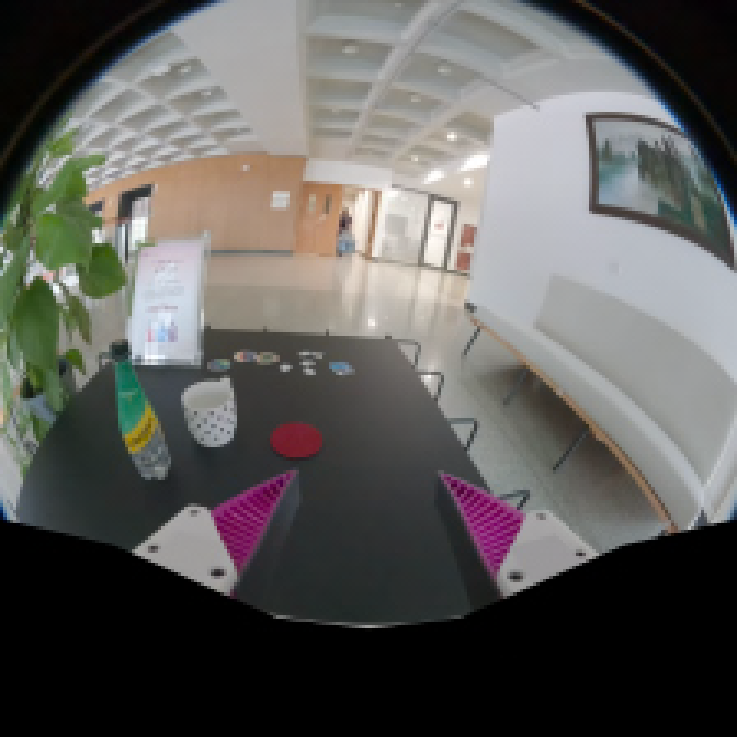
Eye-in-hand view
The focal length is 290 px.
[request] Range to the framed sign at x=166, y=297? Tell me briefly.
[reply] Depth: 57.4 cm.
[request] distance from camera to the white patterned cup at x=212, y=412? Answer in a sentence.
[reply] That's 37.3 cm.
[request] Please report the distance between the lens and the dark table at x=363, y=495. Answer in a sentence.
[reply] It's roughly 38.5 cm from the lens.
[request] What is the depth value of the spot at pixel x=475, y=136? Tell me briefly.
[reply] Close to 340.8 cm.
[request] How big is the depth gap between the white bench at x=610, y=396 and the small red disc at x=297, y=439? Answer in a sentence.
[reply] It's 33.7 cm deeper.
